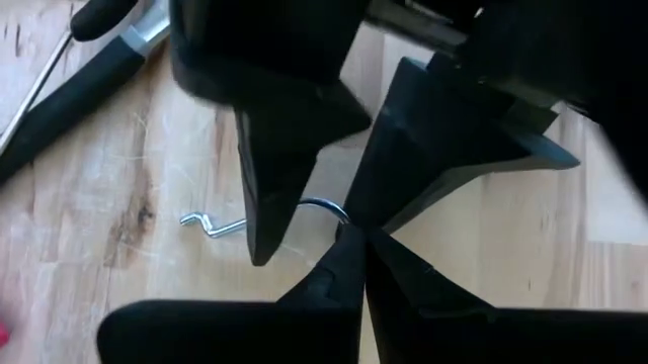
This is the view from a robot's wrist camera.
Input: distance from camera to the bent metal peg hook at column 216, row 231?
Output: approx. 13.0 centimetres
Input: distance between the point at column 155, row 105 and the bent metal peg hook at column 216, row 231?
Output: approx. 5.9 centimetres
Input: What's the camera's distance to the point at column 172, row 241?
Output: approx. 12.9 centimetres
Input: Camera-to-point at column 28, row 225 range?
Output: approx. 13.0 centimetres
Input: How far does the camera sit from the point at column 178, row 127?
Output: approx. 13.6 centimetres
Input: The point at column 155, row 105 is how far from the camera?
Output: approx. 13.7 centimetres
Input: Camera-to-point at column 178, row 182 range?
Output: approx. 13.3 centimetres
